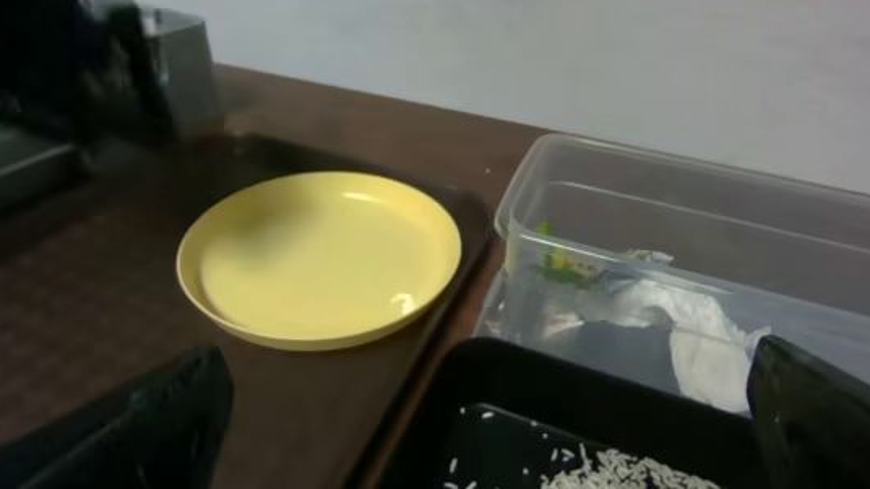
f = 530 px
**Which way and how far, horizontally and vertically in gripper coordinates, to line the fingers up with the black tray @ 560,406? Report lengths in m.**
right: 0.041 metres and down: 0.141 metres

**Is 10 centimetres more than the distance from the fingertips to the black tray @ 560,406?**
no

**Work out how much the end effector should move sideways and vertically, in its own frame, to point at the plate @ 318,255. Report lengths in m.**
left: 0.116 metres and down: 0.124 metres

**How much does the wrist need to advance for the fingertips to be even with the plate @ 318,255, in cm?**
approximately 25.0 centimetres

